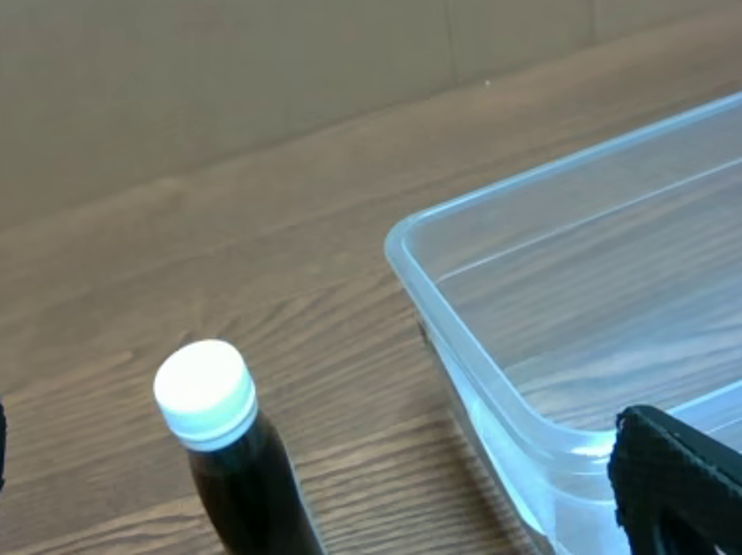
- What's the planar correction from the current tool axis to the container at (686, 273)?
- 20.0 centimeters right, then 10.8 centimeters down.
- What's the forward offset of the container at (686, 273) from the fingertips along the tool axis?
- 21.4 centimeters.
